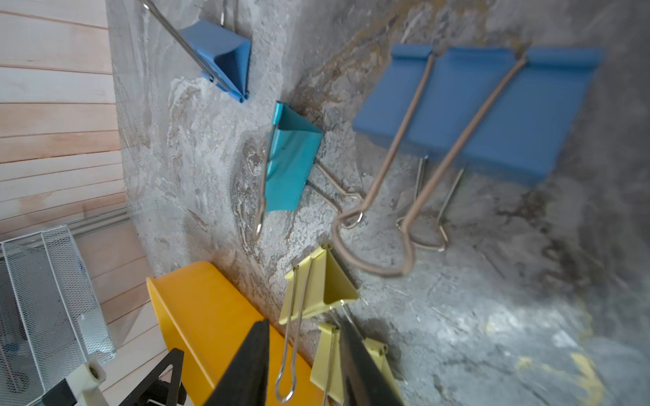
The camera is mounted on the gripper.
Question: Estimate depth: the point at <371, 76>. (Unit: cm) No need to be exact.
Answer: About 10 cm.

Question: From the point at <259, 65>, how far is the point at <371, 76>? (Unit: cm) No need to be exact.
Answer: Roughly 7 cm in a straight line.

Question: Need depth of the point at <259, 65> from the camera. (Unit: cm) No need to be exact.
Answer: 14 cm or so.

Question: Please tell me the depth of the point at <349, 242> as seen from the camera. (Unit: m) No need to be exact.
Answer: The point at <349, 242> sits about 0.13 m away.

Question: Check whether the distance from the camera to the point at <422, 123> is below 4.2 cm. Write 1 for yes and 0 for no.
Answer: 0

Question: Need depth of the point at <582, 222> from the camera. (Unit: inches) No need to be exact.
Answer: It's 3 in away.

